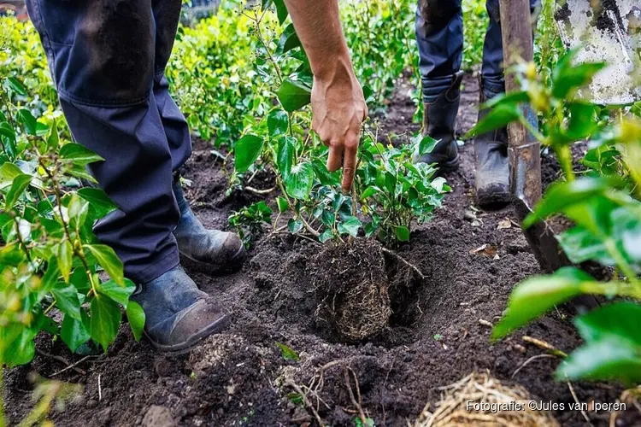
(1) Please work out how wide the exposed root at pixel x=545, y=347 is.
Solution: That'd be about 0.9 cm.
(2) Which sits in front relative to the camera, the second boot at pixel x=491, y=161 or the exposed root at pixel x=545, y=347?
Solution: The exposed root, it seems.
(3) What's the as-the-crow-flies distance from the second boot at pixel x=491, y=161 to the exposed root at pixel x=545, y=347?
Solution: Approximately 71.1 cm.
